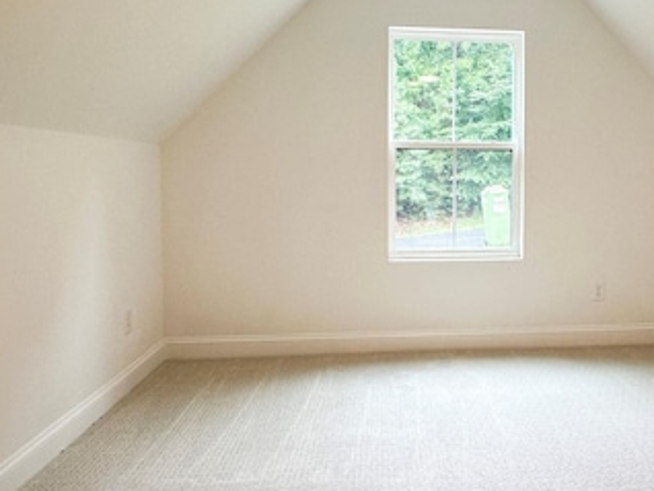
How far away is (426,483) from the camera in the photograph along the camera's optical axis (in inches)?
77.8

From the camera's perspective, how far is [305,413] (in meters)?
2.65

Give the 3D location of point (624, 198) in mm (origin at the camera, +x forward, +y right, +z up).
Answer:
(3075, 1987, 312)

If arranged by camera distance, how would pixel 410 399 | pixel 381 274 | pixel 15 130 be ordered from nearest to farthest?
1. pixel 15 130
2. pixel 410 399
3. pixel 381 274

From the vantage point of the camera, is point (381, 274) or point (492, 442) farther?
point (381, 274)

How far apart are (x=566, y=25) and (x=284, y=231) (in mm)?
2257

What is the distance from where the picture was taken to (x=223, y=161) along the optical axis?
11.1 ft

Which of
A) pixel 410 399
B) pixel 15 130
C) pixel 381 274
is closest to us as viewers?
pixel 15 130

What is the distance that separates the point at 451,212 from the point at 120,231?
1895 millimetres

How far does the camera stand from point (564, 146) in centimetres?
309

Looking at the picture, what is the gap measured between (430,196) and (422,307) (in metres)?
0.73

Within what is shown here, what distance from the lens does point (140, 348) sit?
3299 millimetres

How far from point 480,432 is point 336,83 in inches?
85.1

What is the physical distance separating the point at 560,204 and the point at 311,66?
1.83m

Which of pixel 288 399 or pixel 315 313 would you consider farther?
pixel 315 313

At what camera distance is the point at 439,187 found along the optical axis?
131 inches

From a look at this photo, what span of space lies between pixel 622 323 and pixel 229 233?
2619 mm

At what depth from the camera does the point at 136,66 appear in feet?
7.92

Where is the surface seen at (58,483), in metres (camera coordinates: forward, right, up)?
(2.30, -0.93, -0.85)

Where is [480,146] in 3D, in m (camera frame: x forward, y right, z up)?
(3.24, 1.04, 0.66)

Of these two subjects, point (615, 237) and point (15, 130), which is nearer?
point (15, 130)

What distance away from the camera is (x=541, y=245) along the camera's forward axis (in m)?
3.19

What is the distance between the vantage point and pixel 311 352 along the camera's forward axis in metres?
3.44
